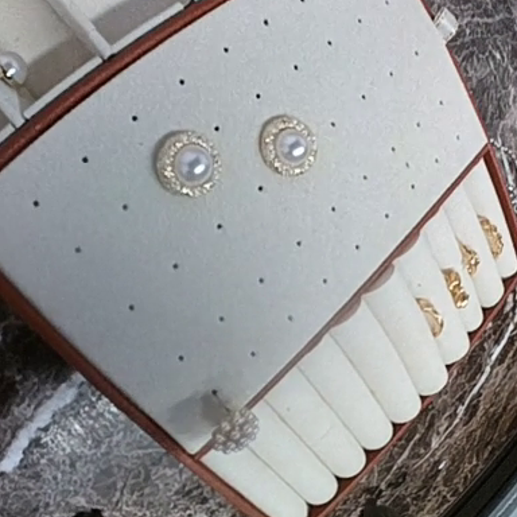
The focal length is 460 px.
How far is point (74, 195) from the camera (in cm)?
9.7
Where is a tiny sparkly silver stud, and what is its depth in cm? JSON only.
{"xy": [290, 144], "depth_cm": 11.1}
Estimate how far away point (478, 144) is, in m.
0.143
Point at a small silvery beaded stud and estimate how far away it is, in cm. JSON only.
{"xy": [236, 434], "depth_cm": 11.4}
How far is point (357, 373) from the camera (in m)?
0.145
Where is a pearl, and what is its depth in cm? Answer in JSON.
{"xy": [194, 162], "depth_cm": 10.3}
